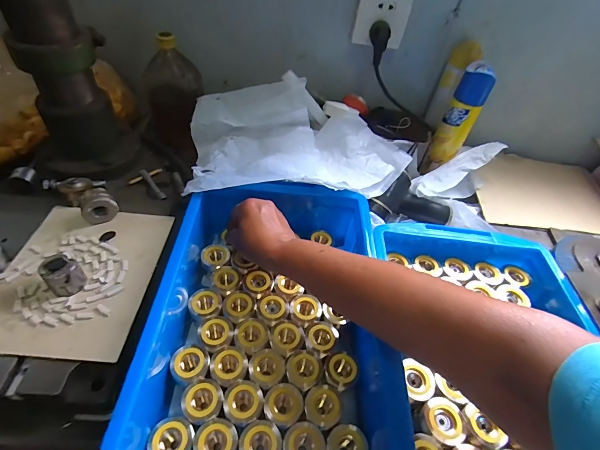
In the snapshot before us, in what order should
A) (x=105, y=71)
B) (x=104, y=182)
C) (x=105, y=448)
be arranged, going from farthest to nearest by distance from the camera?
(x=105, y=71) > (x=104, y=182) > (x=105, y=448)

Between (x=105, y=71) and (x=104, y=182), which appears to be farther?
(x=105, y=71)

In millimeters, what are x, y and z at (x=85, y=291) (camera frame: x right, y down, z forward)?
(-235, 73, 366)

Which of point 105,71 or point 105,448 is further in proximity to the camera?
point 105,71

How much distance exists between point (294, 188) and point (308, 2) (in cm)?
32.9

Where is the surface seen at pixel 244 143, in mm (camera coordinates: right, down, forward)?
(-94, -139, 568)

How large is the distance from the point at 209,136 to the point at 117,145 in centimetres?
14.1

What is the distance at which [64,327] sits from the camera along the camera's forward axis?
1.122ft

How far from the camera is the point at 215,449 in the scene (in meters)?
0.332

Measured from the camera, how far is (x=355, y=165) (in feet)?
1.834

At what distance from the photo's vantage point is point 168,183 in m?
0.532

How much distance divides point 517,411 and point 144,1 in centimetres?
75.7

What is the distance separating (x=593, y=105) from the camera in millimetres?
651

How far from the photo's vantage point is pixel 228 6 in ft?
1.914

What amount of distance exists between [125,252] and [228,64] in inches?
17.06

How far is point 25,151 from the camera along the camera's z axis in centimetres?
51.3

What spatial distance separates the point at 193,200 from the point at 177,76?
0.271 meters

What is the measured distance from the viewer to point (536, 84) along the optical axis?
0.721 m

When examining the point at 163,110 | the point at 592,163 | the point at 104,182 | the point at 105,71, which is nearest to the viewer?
the point at 104,182

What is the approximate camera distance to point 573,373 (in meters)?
0.191

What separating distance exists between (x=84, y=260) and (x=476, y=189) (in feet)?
2.154

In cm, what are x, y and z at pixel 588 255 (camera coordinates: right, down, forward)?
(43.1, 4.6, 49.8)
